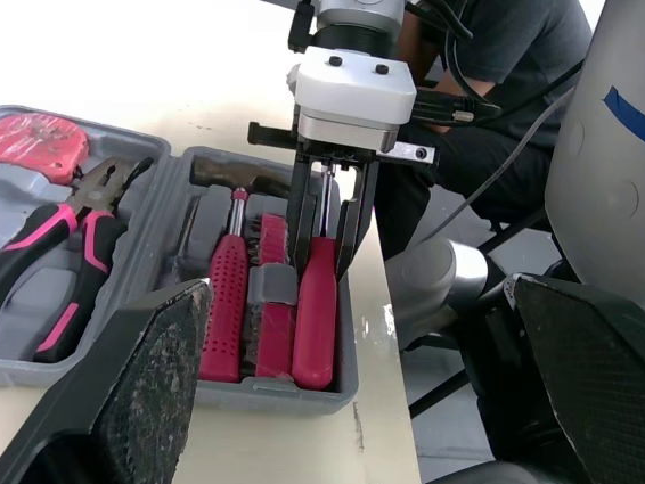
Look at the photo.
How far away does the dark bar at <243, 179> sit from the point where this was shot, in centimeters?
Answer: 31 centimeters.
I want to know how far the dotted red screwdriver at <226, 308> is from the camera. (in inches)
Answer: 9 inches.
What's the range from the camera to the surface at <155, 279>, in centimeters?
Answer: 24 centimeters.
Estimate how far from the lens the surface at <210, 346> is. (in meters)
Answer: 0.21 meters.
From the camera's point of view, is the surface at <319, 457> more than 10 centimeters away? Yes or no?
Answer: Yes.
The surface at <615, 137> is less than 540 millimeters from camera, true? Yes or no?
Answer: Yes.
